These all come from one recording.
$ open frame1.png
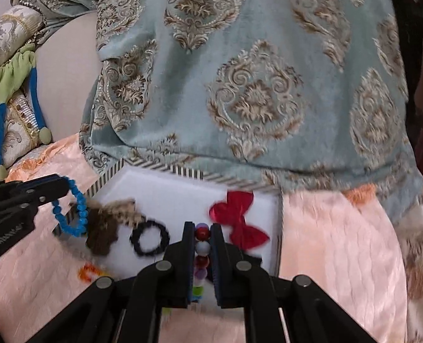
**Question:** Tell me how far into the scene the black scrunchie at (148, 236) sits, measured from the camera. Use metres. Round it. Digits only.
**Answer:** 0.28

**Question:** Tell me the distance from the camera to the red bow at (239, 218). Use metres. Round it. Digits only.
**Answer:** 0.29

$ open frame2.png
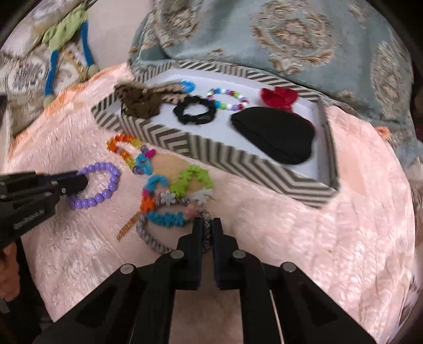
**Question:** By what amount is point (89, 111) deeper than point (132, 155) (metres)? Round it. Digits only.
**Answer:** 0.06

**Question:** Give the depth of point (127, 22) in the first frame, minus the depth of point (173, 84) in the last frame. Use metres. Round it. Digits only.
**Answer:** 0.14

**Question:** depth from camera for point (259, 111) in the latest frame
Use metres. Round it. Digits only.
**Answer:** 0.17

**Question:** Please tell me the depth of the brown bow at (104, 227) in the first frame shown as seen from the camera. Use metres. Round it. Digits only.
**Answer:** 0.26

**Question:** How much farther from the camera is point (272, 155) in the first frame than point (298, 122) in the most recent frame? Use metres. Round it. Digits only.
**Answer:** 0.24

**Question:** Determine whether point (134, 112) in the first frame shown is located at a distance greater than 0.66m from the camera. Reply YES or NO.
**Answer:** NO

